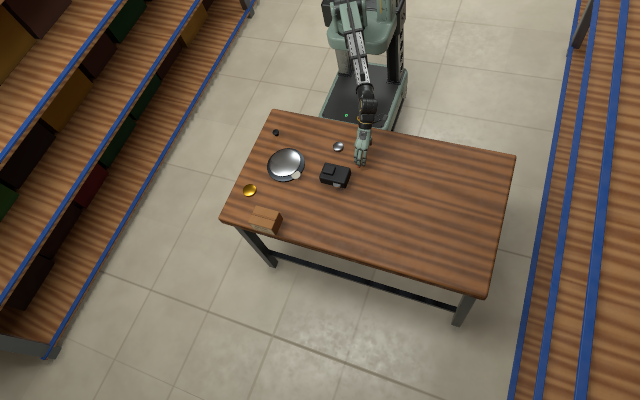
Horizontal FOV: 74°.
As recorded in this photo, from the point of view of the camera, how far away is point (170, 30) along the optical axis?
119.43 inches

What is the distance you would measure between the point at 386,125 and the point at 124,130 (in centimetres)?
198.7

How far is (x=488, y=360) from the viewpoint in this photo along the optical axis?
89.07 inches

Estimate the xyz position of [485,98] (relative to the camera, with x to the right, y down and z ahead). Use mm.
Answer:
(1165, -715, 3012)

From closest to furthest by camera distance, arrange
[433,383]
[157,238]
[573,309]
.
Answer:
[573,309] → [433,383] → [157,238]

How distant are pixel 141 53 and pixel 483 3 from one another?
104.29 inches

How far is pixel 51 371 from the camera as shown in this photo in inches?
104.79

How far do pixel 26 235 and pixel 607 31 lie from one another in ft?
11.32

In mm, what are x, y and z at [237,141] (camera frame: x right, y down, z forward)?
(-623, -442, 3229)

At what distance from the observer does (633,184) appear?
1.49 meters

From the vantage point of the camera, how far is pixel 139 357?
8.541ft

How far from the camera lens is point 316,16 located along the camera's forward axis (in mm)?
3700

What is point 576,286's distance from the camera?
1800 mm

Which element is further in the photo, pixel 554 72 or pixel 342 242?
pixel 554 72

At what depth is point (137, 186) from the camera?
308.8 centimetres

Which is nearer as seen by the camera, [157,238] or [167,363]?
[167,363]

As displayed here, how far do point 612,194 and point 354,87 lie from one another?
1.80 m

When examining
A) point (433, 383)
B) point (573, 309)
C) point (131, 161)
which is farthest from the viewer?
point (131, 161)

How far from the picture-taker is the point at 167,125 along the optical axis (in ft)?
10.85

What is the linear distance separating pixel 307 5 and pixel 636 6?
8.527 ft

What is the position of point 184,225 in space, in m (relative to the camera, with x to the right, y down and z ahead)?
(-0.942, 0.177, 2.974)

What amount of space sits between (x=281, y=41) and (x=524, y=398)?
10.120 ft

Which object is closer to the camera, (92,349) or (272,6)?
(92,349)
